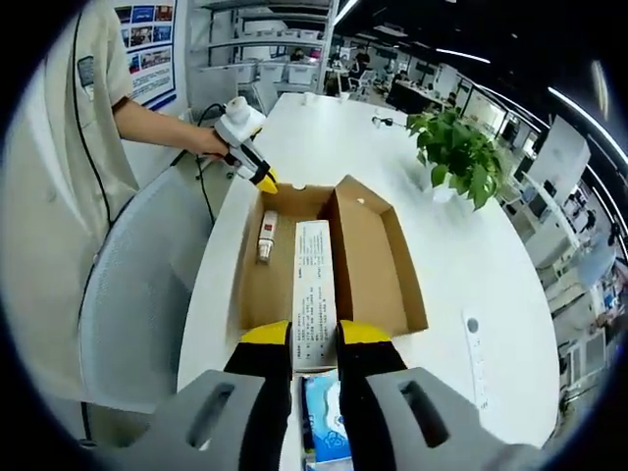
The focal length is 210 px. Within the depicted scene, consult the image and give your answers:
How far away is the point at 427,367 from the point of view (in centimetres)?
28.1

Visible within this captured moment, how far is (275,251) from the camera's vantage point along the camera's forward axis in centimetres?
40.5

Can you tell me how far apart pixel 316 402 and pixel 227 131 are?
438 millimetres

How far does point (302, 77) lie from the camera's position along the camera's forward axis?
1.754 metres

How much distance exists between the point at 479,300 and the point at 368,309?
0.359 metres

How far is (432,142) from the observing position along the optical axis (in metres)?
0.485

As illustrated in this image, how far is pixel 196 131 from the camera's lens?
296mm

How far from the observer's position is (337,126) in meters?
0.914

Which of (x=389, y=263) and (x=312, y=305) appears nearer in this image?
(x=312, y=305)

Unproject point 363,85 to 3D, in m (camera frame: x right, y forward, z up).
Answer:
(1.237, 4.231, 3.738)

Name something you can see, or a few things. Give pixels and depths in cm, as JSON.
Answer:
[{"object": "flat white packet", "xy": [314, 299], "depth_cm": 12.3}, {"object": "box", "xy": [324, 260], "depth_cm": 14.1}]

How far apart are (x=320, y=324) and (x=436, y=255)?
46.1cm

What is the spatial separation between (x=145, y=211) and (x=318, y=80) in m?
2.145

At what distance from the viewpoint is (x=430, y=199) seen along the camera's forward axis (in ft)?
2.021

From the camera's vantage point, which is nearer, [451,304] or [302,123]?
[451,304]

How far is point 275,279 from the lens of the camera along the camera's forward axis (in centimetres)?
36.7

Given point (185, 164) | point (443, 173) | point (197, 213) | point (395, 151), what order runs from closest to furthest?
point (197, 213), point (443, 173), point (395, 151), point (185, 164)

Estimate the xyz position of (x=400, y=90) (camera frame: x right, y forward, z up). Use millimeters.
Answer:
(1215, 2250, 2004)
